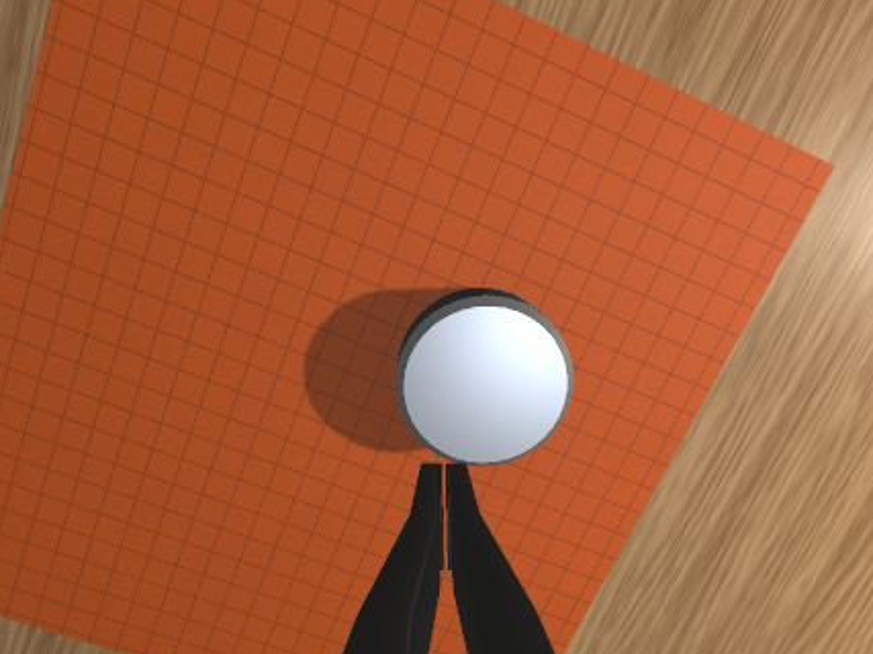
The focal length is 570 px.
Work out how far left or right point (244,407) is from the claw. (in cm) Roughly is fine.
Left: 10 centimetres
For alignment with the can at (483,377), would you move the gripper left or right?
Right
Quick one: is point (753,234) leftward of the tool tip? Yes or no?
No
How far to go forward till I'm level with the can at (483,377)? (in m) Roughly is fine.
0.11 metres
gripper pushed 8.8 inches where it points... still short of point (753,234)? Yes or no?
No
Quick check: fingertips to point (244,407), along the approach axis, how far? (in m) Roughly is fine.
0.14 metres
